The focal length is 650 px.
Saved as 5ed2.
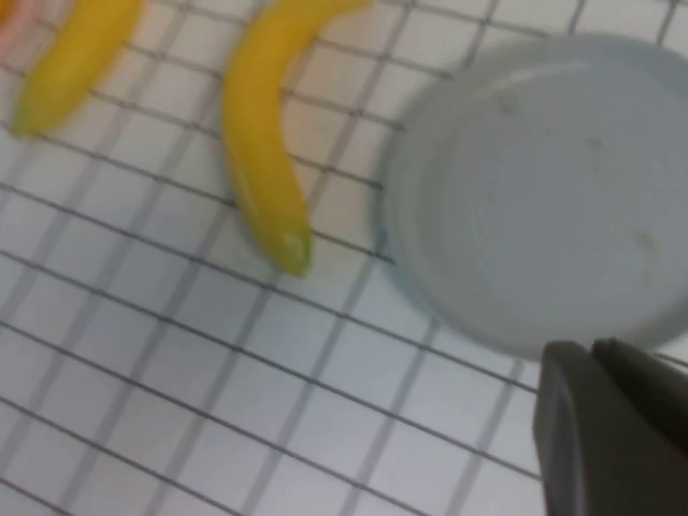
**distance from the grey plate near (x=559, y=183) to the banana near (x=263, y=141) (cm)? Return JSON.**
{"estimate_cm": 16.6}

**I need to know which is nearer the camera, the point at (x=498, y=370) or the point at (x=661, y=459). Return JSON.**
{"estimate": "point at (x=661, y=459)"}

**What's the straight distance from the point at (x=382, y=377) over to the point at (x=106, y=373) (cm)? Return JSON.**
{"estimate_cm": 16.2}

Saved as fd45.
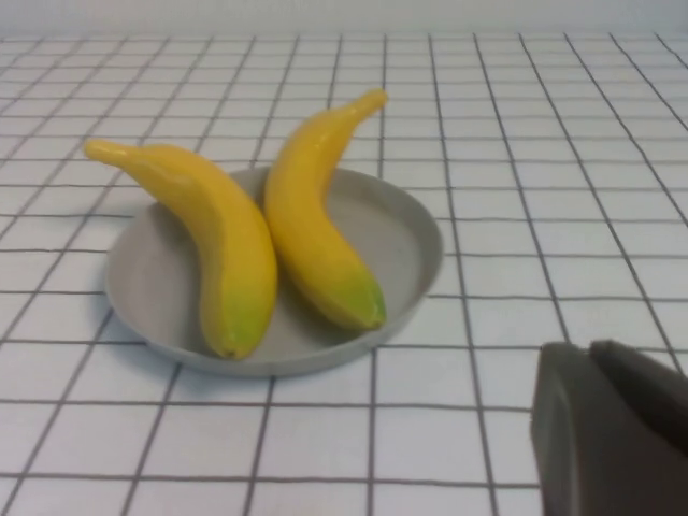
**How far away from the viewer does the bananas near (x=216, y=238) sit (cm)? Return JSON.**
{"estimate_cm": 35.1}

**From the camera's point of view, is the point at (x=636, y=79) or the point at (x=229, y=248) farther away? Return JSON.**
{"estimate": "point at (x=636, y=79)"}

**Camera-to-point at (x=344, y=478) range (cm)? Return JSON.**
{"estimate_cm": 27.7}

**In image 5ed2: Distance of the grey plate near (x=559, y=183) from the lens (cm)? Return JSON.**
{"estimate_cm": 36.0}

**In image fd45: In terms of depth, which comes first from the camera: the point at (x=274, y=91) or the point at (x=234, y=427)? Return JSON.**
{"estimate": "point at (x=234, y=427)"}

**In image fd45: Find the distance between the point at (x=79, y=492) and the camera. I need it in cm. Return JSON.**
{"estimate_cm": 27.6}

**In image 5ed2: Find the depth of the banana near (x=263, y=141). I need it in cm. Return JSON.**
{"estimate_cm": 37.1}

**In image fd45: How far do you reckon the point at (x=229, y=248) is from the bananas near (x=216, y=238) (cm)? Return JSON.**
{"estimate_cm": 1.8}

